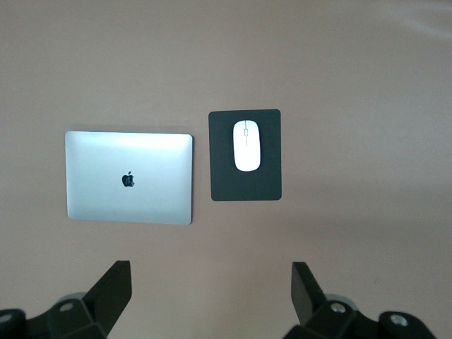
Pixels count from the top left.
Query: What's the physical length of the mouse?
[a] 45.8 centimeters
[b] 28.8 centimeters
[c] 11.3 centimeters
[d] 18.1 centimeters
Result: c
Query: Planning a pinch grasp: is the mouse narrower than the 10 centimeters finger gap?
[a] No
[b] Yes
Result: b
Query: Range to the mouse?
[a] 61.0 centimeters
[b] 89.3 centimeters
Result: a
